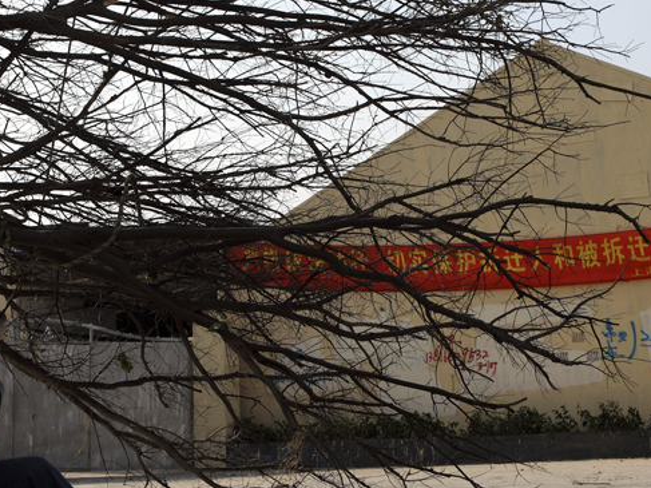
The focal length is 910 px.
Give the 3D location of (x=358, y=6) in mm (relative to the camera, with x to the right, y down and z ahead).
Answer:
(157, -1125, 4298)

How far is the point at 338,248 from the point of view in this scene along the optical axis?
4.91 metres

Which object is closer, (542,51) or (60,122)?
(60,122)

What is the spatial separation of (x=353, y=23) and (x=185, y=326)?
71.0 inches

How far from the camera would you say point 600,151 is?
14.5 metres

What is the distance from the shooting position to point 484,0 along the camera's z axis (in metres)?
4.24

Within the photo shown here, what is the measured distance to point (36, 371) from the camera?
16.3ft

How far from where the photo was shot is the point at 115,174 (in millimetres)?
4125

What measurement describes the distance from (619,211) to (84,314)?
358 cm

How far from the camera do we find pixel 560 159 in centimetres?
1436

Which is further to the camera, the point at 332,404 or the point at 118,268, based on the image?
the point at 332,404

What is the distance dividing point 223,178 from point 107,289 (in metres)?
0.82

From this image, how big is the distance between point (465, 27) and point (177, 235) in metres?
1.67

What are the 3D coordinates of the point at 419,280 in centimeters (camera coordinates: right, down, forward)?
(65, 25, 640)

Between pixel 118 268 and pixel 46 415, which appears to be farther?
pixel 46 415

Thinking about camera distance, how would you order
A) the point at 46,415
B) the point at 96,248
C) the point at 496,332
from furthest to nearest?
the point at 46,415 > the point at 496,332 > the point at 96,248

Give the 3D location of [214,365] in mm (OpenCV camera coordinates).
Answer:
(-1700, 1859, 13955)

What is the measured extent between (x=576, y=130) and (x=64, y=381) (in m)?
3.09

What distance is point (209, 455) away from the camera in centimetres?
558

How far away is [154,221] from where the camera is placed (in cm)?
469

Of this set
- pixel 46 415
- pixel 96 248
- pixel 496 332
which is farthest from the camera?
pixel 46 415

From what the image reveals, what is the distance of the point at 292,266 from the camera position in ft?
17.0

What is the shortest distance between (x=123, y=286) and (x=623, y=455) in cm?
1094
